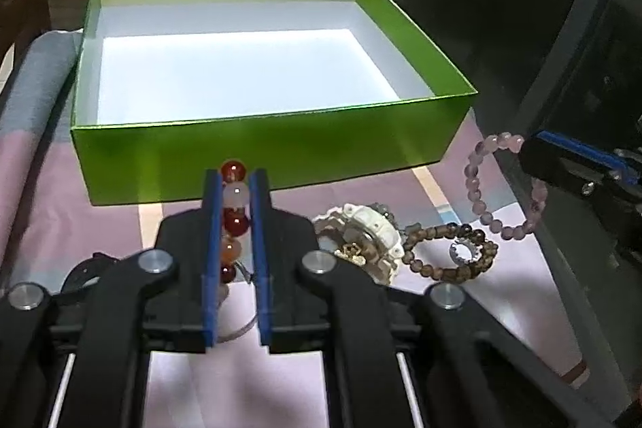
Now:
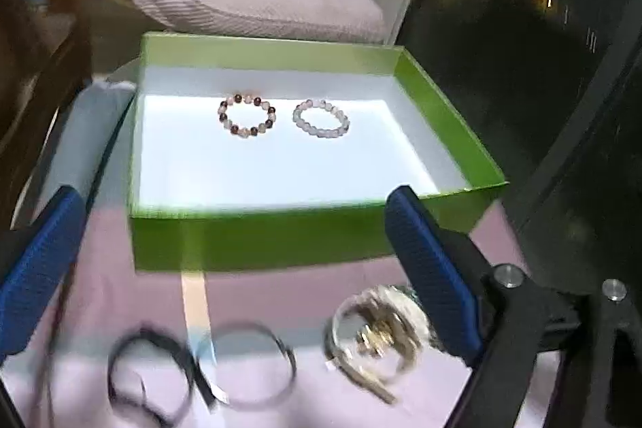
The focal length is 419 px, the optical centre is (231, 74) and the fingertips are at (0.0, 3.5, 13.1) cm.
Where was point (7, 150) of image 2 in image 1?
out of view
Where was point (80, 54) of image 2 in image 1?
[36, 3]
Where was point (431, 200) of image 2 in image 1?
[392, 107]
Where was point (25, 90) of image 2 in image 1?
out of view
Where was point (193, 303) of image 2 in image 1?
[150, 228]
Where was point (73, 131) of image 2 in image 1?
[29, 72]
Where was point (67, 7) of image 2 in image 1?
out of view
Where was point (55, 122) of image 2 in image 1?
[10, 65]
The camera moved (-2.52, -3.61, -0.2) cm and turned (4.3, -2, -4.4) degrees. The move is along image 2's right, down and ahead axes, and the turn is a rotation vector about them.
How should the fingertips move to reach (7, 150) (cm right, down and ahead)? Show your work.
Match in image 1: out of view, so can't triangulate
Depth by eye ≈ 20.5 cm
Right of the camera ≈ -12.4 cm
Down from the camera ≈ 4.2 cm
Offset = (right, down, depth) - fingertips = (-12.4, 4.2, 20.5) - (0.0, 3.5, 13.1) = (-12.4, 0.7, 7.4) cm
Between the fingers? no
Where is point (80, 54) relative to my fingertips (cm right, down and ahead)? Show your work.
Match in image 1: (36, 3)
Lens distortion: too large to triangulate
Depth by eye ≈ 34.5 cm
Right of the camera ≈ -13.1 cm
Down from the camera ≈ -1.7 cm
Offset = (right, down, depth) - fingertips = (-13.1, -1.7, 34.5) - (0.0, 3.5, 13.1) = (-13.1, -5.2, 21.4) cm
Between the fingers? no
